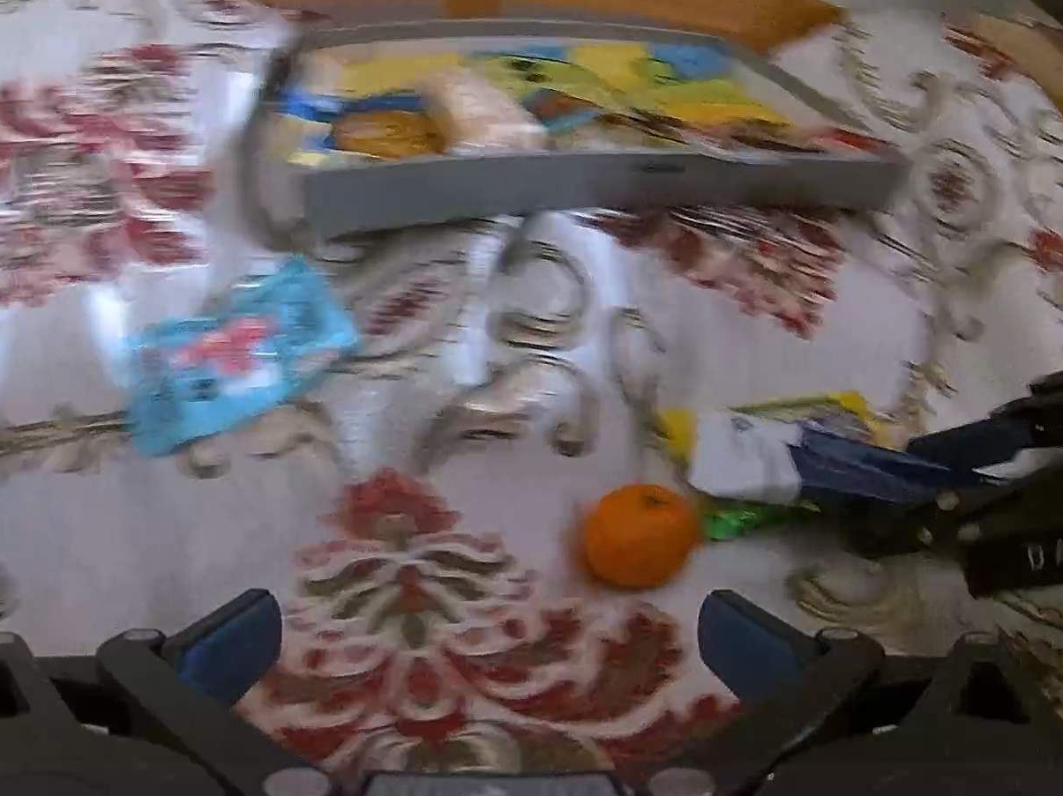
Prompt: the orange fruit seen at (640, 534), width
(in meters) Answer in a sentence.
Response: The width across the orange fruit seen at (640, 534) works out to 0.039 m.

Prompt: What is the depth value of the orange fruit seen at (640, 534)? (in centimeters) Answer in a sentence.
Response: The distance between the lens and the orange fruit seen at (640, 534) is 20.2 cm.

